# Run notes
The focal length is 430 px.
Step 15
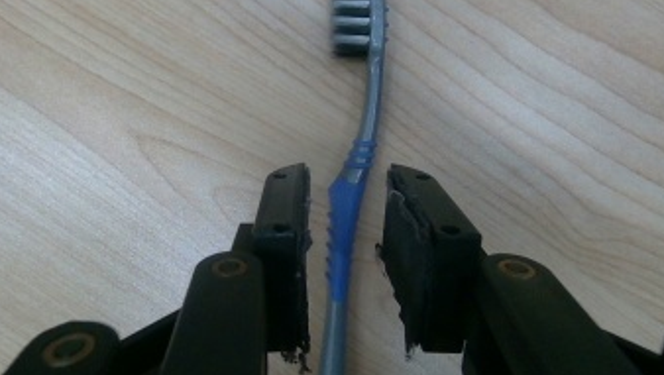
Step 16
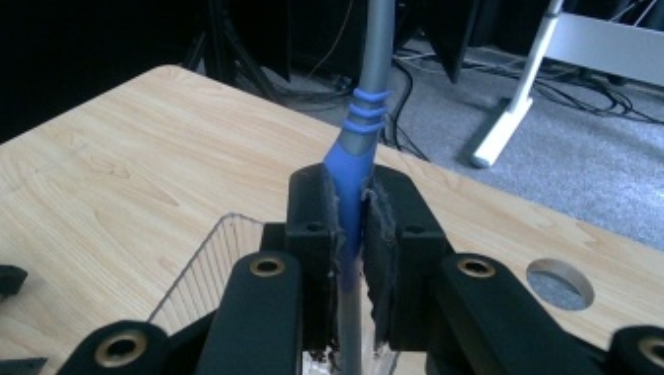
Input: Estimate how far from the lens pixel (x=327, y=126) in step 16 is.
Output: In camera coordinates, pixel (x=327, y=126) in step 16 has a depth of 50.5 centimetres.
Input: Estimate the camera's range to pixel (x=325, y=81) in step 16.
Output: The depth at pixel (x=325, y=81) in step 16 is 175.3 centimetres.
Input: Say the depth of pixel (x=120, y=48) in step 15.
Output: The depth at pixel (x=120, y=48) in step 15 is 13.6 centimetres.
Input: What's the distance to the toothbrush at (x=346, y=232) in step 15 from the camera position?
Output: The range from the camera to the toothbrush at (x=346, y=232) in step 15 is 13.3 centimetres.
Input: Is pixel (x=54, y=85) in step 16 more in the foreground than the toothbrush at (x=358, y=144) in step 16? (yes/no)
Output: no
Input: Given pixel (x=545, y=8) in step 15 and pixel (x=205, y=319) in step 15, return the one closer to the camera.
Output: Comparing how far pixel (x=545, y=8) in step 15 and pixel (x=205, y=319) in step 15 are from the camera, the nearer is pixel (x=205, y=319) in step 15.
